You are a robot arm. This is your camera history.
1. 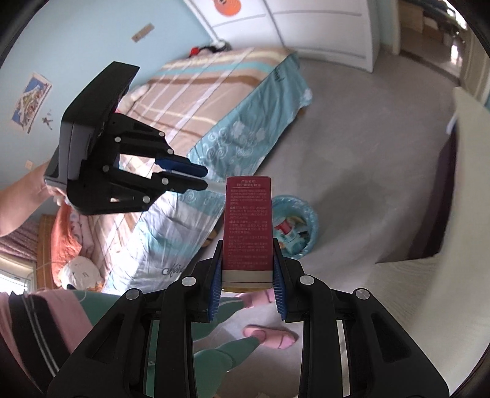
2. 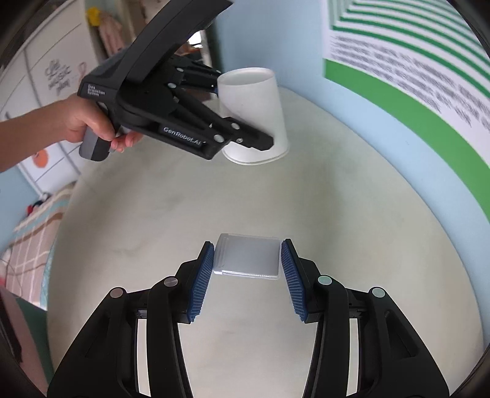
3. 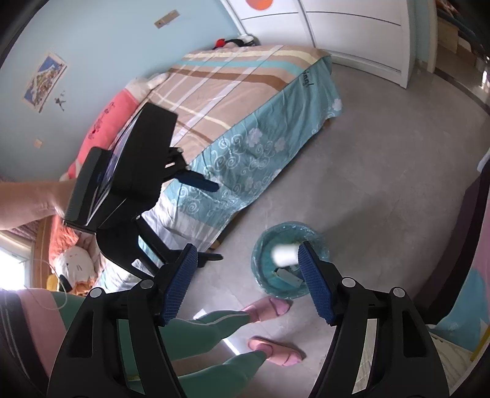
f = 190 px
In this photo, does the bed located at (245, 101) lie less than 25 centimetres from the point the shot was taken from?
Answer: no
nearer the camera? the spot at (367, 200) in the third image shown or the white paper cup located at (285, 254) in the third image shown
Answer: white paper cup located at (285, 254) in the third image shown
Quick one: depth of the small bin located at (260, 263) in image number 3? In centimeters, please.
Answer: 57.8
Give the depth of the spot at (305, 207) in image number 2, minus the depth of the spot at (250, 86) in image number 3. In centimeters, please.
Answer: -39.5
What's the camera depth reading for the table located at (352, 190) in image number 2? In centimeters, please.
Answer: 23.9
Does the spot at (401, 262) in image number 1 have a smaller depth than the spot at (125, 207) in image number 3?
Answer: no
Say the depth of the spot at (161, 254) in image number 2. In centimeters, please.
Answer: 21.0
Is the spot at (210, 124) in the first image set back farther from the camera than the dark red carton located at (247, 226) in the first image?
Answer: yes
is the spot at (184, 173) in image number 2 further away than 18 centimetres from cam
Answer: yes
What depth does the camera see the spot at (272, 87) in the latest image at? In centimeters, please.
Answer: 57.6
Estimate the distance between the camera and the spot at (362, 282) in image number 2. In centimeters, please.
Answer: 16.0
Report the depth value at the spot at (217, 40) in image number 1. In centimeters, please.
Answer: 150.1
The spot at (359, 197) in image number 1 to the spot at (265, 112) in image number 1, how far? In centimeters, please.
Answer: 56.8
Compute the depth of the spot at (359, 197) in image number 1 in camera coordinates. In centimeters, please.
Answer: 75.4
